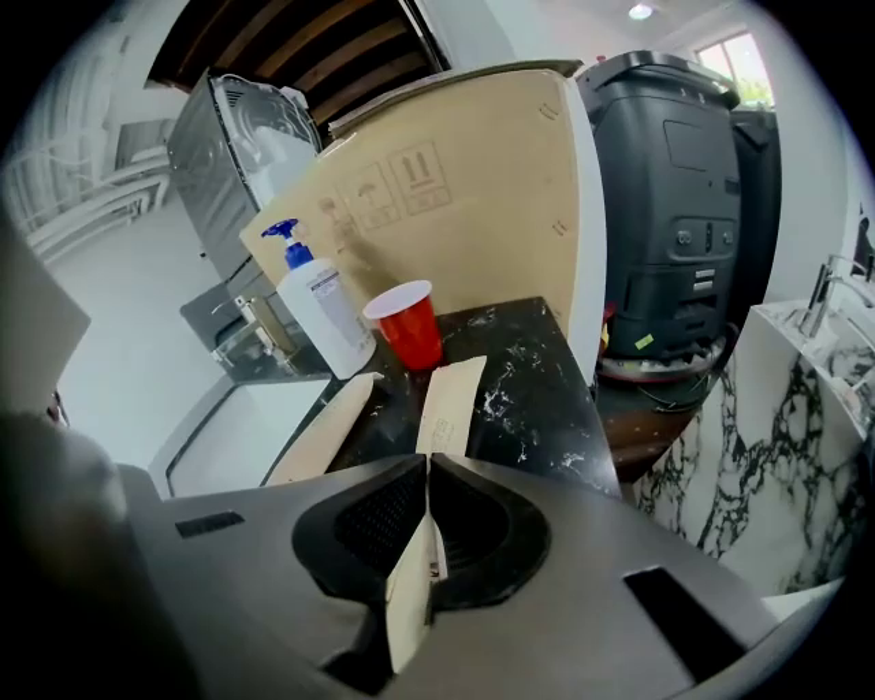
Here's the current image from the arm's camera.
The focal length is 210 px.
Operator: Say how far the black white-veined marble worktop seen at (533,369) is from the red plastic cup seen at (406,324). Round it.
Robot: 12 cm
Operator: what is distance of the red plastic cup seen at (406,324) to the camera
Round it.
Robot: 19 cm
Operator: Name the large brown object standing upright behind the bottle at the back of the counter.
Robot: A cardboard box
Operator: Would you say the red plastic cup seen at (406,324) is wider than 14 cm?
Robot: nope
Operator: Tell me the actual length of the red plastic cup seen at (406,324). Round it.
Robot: 9 cm
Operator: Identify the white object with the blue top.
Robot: A pump bottle
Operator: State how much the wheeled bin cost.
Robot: Can't tell from the photo
